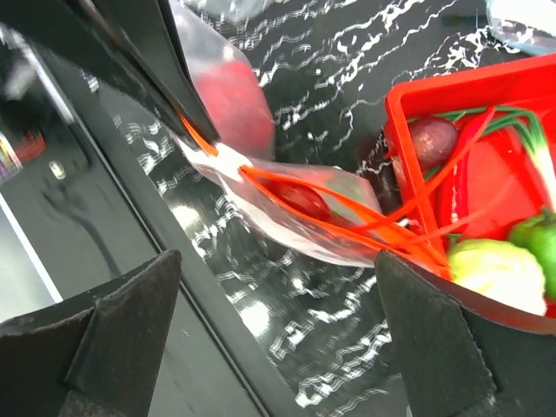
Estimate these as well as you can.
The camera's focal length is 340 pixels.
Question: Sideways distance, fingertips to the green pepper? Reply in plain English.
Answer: Approximately 26.7 cm right.

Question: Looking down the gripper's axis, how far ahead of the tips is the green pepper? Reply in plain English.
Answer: It's 12.7 cm.

